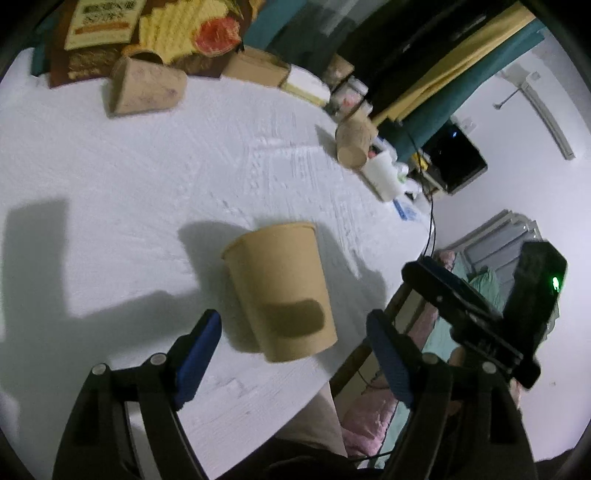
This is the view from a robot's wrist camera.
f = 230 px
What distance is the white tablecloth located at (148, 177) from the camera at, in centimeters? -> approx. 17.0 cm
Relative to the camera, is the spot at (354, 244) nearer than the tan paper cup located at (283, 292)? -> no
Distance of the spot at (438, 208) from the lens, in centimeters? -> approx. 174.0 cm
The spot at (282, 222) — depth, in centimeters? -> approx. 23.8 cm
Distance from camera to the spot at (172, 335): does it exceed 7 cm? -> yes
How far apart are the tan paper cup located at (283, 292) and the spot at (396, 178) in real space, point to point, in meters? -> approx. 0.351 m
